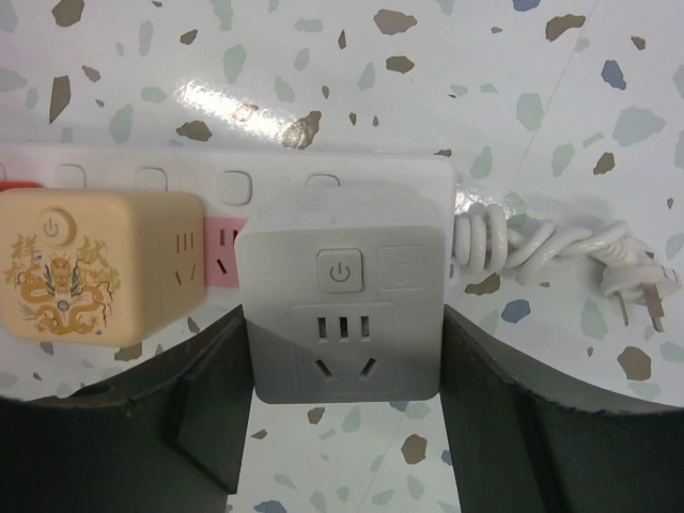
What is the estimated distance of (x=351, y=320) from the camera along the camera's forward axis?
12.2cm

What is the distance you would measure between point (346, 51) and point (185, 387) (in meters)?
0.189

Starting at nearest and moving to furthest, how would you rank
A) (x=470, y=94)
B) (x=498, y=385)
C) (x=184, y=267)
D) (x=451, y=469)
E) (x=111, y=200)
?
1. (x=498, y=385)
2. (x=111, y=200)
3. (x=184, y=267)
4. (x=470, y=94)
5. (x=451, y=469)

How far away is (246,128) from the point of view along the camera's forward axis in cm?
22.3

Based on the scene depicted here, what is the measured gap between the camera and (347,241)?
0.116m

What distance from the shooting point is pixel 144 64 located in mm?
222

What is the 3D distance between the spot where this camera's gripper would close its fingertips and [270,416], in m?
0.130

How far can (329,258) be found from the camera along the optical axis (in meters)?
0.116

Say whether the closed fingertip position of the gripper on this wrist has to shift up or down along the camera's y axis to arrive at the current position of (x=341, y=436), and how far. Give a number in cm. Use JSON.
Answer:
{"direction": "down", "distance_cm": 8.4}

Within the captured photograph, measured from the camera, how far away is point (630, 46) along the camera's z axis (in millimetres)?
202

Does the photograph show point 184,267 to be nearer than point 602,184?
Yes

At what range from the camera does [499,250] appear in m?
0.193

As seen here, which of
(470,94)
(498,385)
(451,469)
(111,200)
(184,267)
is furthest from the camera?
(451,469)

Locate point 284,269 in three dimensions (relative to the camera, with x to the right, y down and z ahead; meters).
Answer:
(-0.018, 0.002, 0.118)

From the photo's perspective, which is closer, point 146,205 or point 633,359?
point 146,205

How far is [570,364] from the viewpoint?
9.01 inches

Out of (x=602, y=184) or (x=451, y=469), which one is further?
(x=451, y=469)

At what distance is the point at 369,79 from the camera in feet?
0.703

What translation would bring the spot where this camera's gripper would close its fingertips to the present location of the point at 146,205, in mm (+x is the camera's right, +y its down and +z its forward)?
(-72, -39, 2)

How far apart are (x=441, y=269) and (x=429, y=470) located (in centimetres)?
17.5

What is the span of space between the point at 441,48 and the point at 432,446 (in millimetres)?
216

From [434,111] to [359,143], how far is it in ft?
0.136

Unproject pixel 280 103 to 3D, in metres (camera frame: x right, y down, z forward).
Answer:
(-0.037, -0.084, 0.219)

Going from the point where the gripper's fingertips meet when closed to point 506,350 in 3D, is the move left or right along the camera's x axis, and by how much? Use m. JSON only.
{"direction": "right", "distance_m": 0.039}

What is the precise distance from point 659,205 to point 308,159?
0.590 feet

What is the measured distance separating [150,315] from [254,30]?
0.504ft

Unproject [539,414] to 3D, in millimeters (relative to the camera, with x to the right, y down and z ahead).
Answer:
(30, 24, 65)
